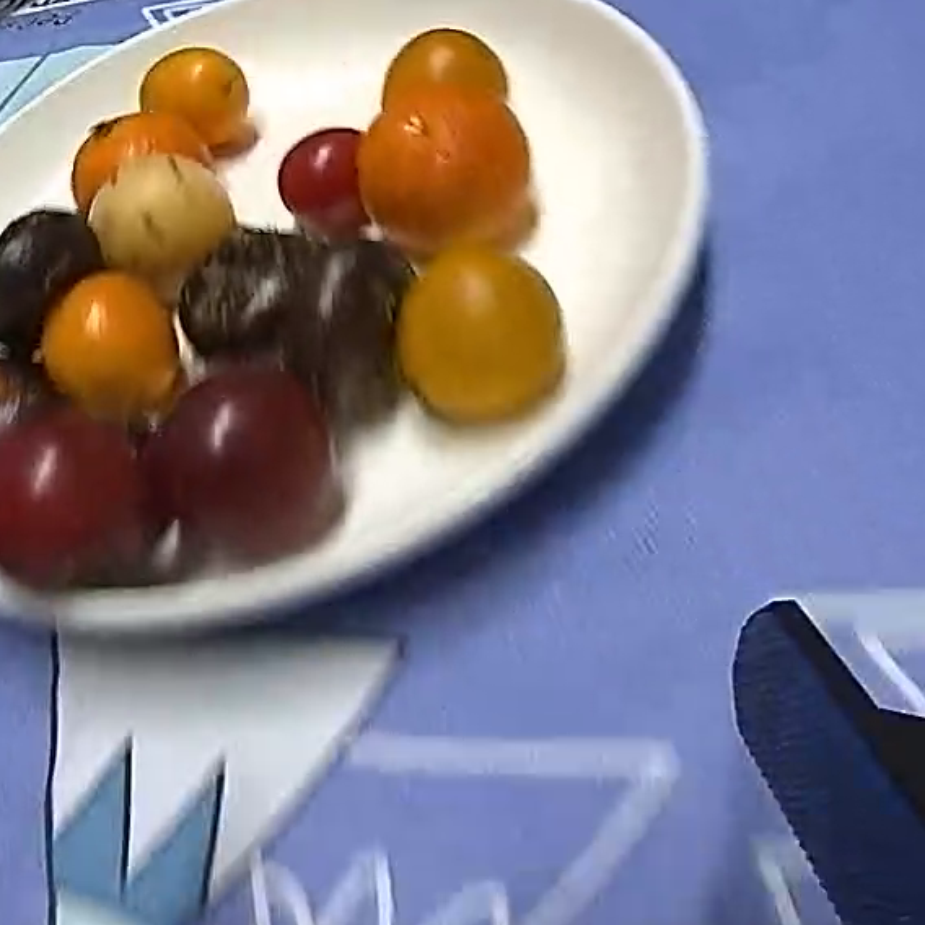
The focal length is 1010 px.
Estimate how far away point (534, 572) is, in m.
0.21
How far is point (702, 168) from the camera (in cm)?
22.6
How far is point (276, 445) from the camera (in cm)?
20.6
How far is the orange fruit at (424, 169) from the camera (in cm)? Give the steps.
True size ≈ 4.5 cm
Endpoints: (359, 182), (529, 149)
Size in pixels = sqrt((529 - 359)^2 + (182 - 149)^2) = 173 px
Depth = focal length * true size / size in pixels = 1010 * 4.5 / 173 = 26.3 cm
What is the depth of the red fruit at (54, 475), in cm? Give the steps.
True size ≈ 3.6 cm
Endpoints: (46, 411), (70, 585)
Size in pixels = sqrt((70 - 46)^2 + (585 - 411)^2) = 176 px
Depth = focal length * true size / size in pixels = 1010 * 3.6 / 176 = 20.7 cm
